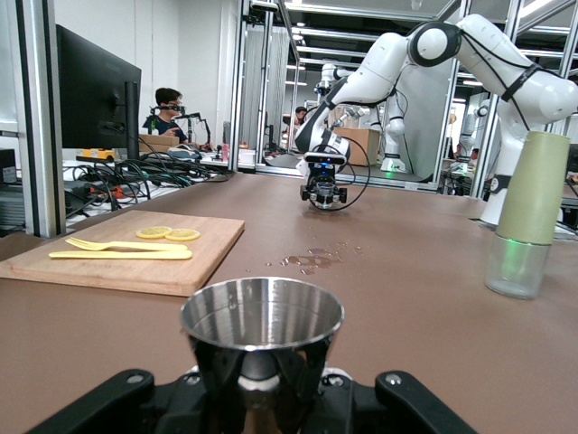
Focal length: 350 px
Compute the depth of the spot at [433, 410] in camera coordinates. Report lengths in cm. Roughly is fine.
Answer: 9 cm
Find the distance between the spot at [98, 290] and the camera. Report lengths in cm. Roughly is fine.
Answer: 40 cm
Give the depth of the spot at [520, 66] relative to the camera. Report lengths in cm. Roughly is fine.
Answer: 91 cm
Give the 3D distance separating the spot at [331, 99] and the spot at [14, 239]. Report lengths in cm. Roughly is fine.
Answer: 93 cm
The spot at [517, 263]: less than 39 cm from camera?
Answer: No
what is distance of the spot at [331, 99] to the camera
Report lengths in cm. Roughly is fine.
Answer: 113 cm
